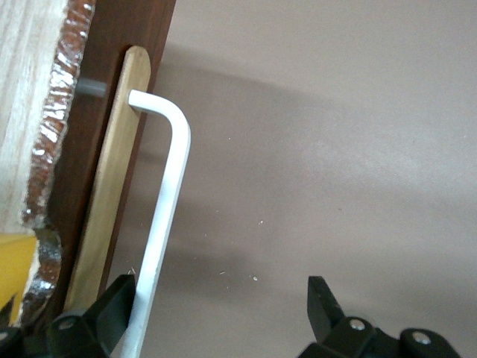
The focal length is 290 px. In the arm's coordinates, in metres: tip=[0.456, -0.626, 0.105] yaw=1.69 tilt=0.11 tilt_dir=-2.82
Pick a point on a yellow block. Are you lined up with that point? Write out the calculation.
Yellow block: at (17, 247)
Spot straight below the gripper: (233, 249)
Error right in the image ≈ -0.071 m
Error up in the image ≈ 0.038 m
Image right, in the arm's axes = (cos(yaw), sin(yaw)) = (cos(1.69), sin(1.69)) = (-0.119, 0.993)
Image up, in the arm's axes = (-sin(yaw), cos(yaw)) = (-0.993, -0.119)
Move = error right · image right + error up · image up = -0.071 · (-0.119, 0.993) + 0.038 · (-0.993, -0.119) = (-0.029, -0.075) m
Target = tip + move = (0.456, -0.626) + (-0.029, -0.075) = (0.427, -0.701) m
Distance to move = √((-0.029)² + (-0.075)²) = 0.080 m
Lined up (within 0.02 m)? 0.080 ≥ 0.02, so no
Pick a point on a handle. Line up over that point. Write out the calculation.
Handle: at (141, 101)
Spot straight below the gripper: (233, 249)
Error right in the image ≈ -0.035 m
Error up in the image ≈ 0.101 m
Image right, in the arm's axes = (cos(yaw), sin(yaw)) = (cos(1.69), sin(1.69)) = (-0.119, 0.993)
Image up, in the arm's axes = (-sin(yaw), cos(yaw)) = (-0.993, -0.119)
Move = error right · image right + error up · image up = -0.035 · (-0.119, 0.993) + 0.101 · (-0.993, -0.119) = (-0.096, -0.047) m
Target = tip + move = (0.456, -0.626) + (-0.096, -0.047) = (0.360, -0.673) m
Distance to move = √((-0.096)² + (-0.047)²) = 0.107 m
Lined up to begin with (within 0.02 m)? 0.107 ≥ 0.02, so no
